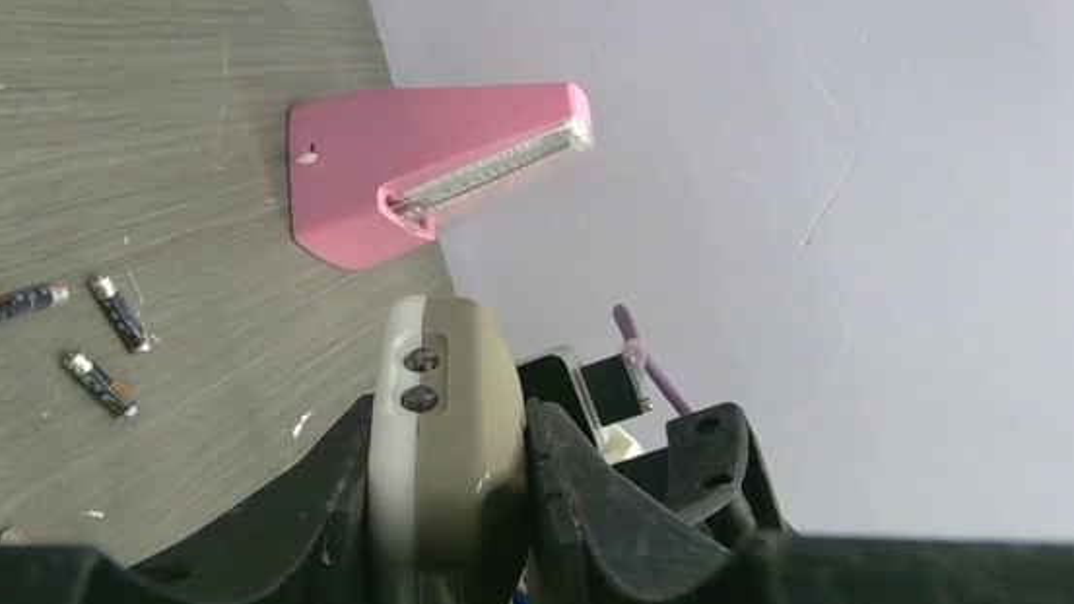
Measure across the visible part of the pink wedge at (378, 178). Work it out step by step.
Actual size ≈ 17.0 cm
Edges: (288, 181), (540, 173)
Apparent size = √((540 − 288)² + (181 − 173)²) = 252 px
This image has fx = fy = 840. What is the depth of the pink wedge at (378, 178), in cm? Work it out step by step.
Distance = focal length × actual size / apparent size = 840 × 17.0 / 252 = 56.7 cm
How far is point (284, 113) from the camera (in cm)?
58.2
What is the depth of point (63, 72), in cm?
41.2
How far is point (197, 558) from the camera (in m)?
0.076
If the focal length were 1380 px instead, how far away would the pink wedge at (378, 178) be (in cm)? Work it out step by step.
Distance = focal length × actual size / apparent size = 1380 × 17.0 / 252 = 93.1 cm
